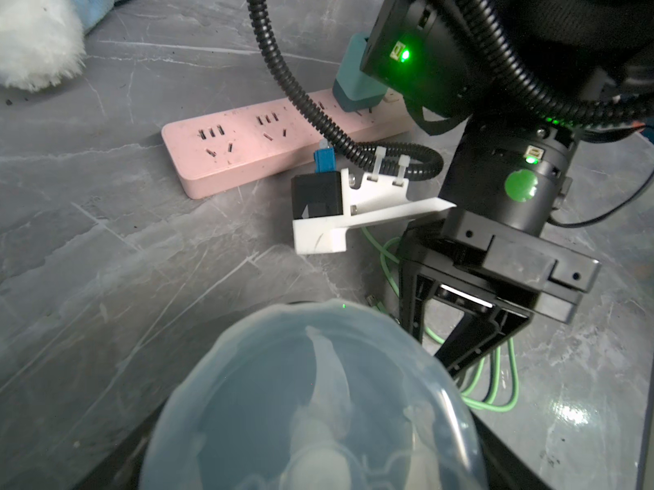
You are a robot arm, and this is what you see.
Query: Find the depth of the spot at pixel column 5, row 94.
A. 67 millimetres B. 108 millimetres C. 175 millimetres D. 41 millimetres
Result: C. 175 millimetres
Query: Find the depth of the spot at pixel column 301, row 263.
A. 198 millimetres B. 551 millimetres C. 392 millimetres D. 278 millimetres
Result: A. 198 millimetres
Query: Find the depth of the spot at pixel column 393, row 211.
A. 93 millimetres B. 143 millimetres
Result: B. 143 millimetres
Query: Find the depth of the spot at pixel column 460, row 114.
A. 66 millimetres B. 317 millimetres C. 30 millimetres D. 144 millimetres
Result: D. 144 millimetres
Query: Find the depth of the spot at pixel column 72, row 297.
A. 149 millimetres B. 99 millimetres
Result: A. 149 millimetres
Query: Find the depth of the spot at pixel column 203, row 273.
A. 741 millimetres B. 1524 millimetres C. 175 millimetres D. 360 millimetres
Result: C. 175 millimetres
